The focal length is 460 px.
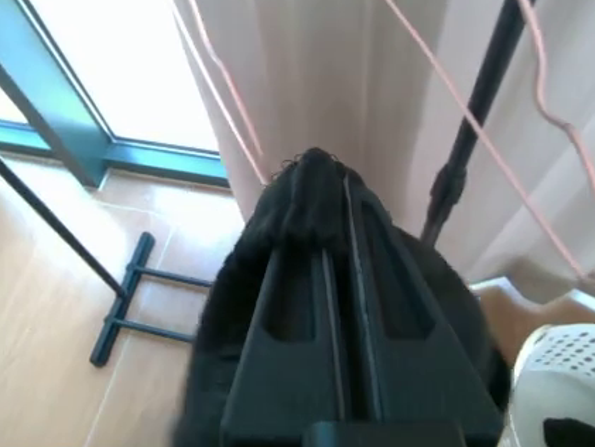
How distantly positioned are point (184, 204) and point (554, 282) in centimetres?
106.2

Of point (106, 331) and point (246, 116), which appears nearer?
point (246, 116)

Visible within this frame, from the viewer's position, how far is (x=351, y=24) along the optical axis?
2.183ft

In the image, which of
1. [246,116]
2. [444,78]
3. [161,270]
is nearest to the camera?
[444,78]

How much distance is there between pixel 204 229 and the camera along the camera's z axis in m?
1.391

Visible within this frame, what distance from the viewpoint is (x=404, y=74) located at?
69.9 cm

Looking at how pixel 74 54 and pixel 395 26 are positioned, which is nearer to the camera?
pixel 395 26

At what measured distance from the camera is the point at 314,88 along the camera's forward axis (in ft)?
2.453

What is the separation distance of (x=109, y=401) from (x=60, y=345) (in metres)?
0.220

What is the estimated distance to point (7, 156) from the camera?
5.164ft

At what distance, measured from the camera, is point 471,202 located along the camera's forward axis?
0.986m

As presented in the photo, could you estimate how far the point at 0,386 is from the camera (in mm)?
1200

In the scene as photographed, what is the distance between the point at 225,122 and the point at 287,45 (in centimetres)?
21.2

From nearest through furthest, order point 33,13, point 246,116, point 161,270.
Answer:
point 246,116 < point 33,13 < point 161,270

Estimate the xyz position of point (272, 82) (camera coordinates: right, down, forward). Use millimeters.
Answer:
(-49, -252, 809)

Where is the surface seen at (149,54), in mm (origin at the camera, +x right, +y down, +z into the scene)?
(-376, -425, 1130)

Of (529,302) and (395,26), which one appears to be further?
(529,302)

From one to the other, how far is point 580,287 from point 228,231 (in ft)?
3.165

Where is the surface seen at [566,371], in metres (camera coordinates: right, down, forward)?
(0.651, 0.359, 1.116)

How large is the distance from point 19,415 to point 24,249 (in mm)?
493

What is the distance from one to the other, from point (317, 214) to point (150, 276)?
1.310 metres

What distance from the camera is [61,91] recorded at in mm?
1254

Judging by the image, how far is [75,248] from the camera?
1.030 m
